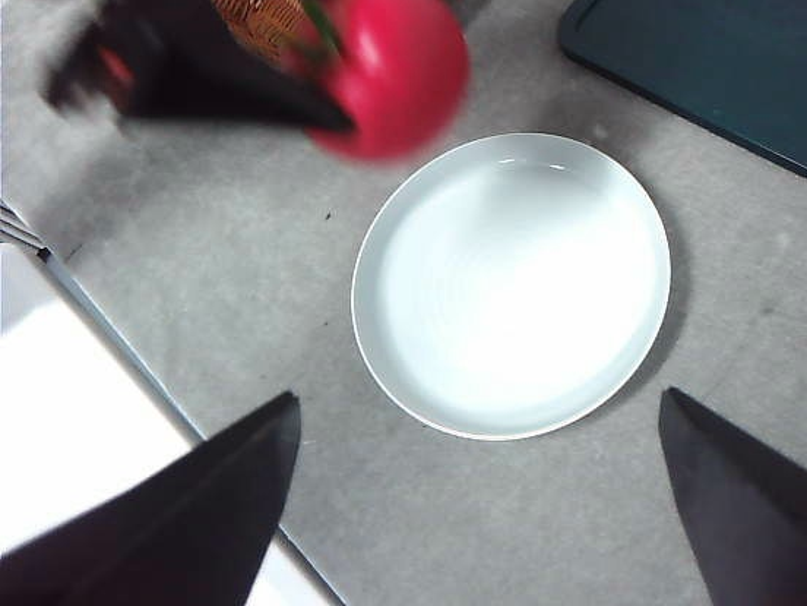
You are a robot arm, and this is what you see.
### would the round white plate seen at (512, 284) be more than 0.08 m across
yes

